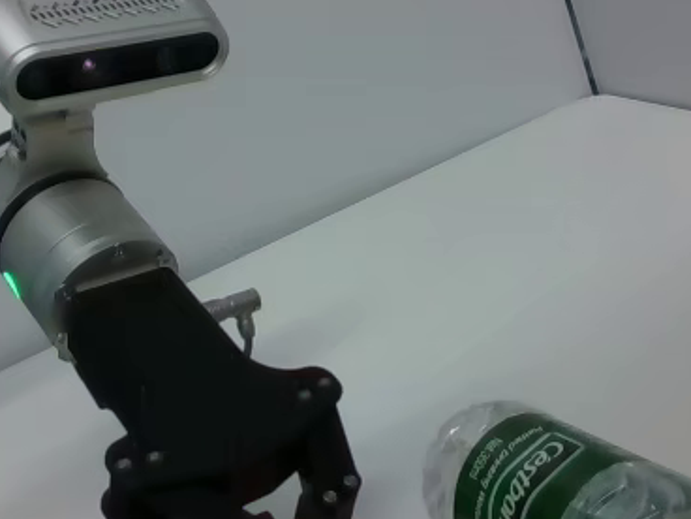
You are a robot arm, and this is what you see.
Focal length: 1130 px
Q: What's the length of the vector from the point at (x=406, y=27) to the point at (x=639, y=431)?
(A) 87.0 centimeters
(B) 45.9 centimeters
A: (B) 45.9 centimeters
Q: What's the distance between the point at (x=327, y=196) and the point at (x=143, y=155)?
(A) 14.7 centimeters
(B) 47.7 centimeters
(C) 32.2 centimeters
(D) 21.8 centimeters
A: (A) 14.7 centimeters
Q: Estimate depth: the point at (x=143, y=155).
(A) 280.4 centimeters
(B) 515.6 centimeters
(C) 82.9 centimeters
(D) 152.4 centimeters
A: (C) 82.9 centimeters
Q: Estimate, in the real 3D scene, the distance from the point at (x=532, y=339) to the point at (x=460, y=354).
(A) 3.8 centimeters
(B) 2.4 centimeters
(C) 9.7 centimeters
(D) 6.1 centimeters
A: (A) 3.8 centimeters
